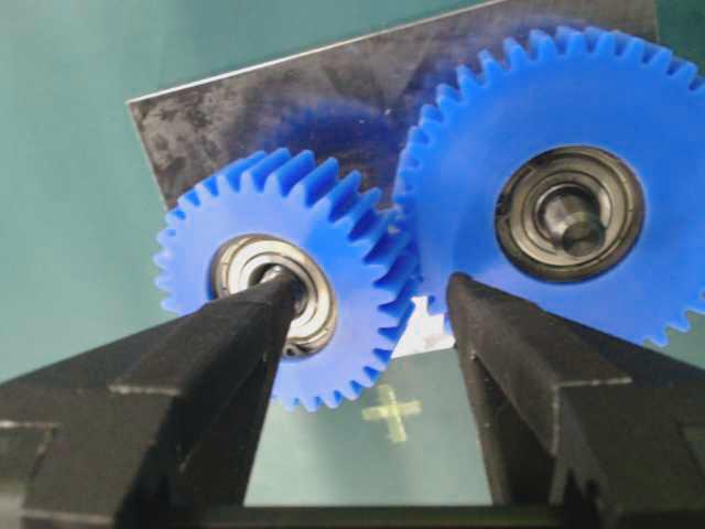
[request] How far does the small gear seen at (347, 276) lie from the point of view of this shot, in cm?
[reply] 15.3cm
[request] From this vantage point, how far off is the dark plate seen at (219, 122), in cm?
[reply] 18.9cm
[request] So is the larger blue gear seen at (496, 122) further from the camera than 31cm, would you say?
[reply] no
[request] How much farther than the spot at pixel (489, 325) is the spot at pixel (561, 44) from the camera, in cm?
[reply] 2.6cm
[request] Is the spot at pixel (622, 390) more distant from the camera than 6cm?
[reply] yes
